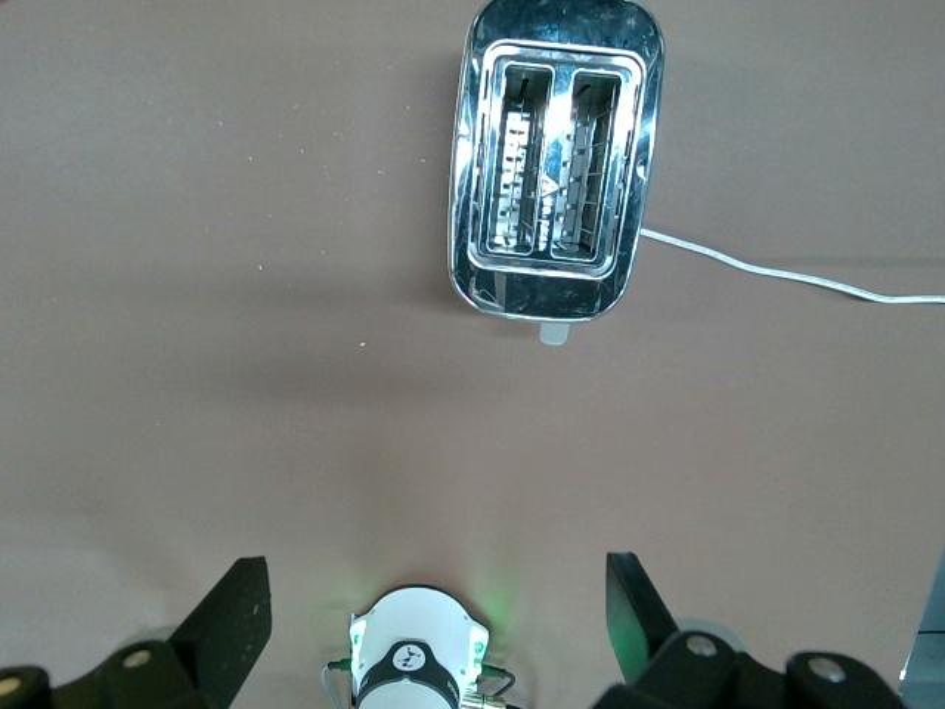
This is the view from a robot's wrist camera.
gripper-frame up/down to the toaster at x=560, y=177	up: 16.9 cm
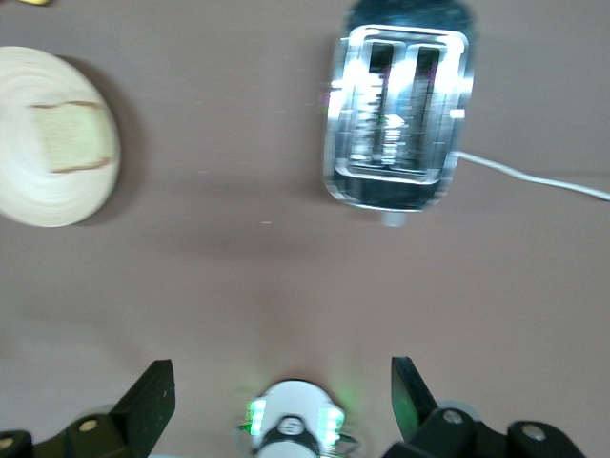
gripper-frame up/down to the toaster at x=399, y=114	up: 16.8 cm
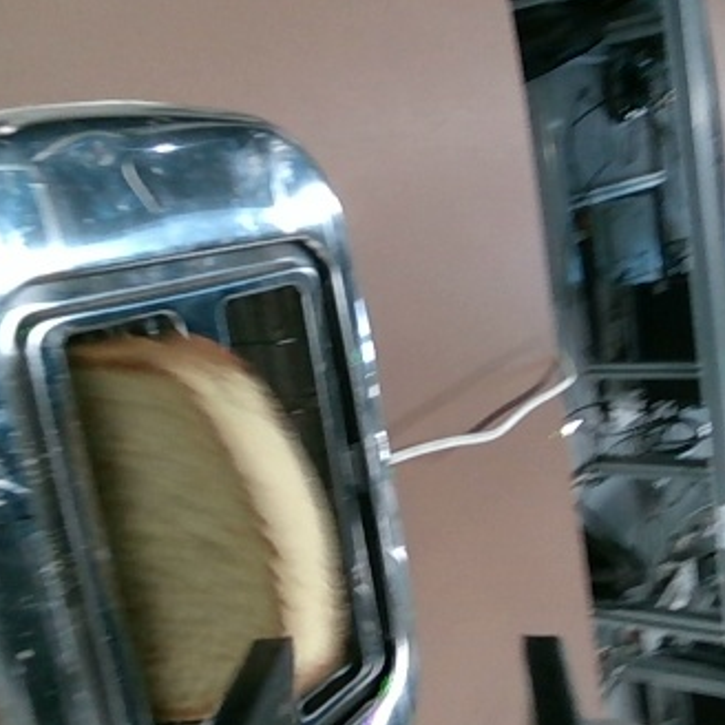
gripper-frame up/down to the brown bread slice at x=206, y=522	up: 1.5 cm
